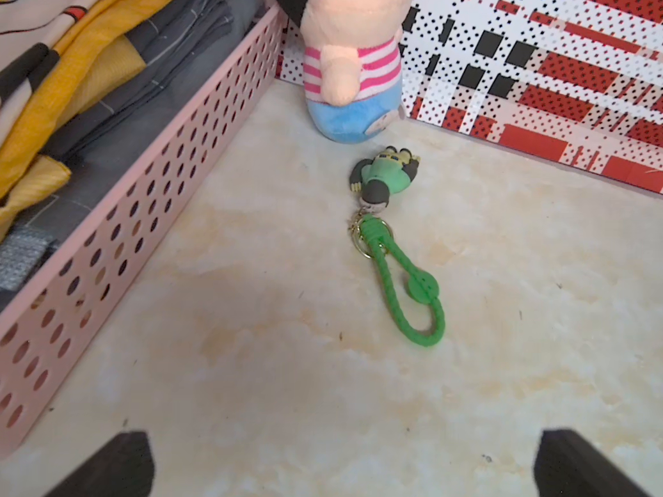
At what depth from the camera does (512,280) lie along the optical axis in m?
0.318

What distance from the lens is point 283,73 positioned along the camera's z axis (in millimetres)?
413

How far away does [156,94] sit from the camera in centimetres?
25.6

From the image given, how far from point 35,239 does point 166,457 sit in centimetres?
11.1

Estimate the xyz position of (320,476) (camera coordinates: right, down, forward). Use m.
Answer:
(-0.005, 0.105, 0.224)

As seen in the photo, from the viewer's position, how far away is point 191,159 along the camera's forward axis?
26.6 cm

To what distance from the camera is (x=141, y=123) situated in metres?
0.241

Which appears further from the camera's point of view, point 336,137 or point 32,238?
point 336,137

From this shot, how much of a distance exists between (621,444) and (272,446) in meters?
0.208

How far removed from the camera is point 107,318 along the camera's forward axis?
0.241m

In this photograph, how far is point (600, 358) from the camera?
0.297 m

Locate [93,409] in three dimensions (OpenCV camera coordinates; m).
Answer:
(-0.114, 0.071, 0.218)

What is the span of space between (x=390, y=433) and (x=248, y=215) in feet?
0.510

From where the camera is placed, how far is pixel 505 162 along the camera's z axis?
0.391 m

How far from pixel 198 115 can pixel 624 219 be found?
37.2 centimetres

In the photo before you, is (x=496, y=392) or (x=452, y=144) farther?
(x=452, y=144)

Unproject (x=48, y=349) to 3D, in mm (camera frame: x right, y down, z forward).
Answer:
(-121, 40, 192)

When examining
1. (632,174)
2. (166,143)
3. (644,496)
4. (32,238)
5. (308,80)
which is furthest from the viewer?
(632,174)

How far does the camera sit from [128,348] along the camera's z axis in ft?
0.776

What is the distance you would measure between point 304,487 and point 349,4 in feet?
0.821

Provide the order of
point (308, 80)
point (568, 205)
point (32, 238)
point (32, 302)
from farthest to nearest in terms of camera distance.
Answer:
point (568, 205) > point (308, 80) > point (32, 238) > point (32, 302)

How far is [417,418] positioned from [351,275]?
0.294 feet

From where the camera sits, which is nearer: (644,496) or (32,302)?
(644,496)
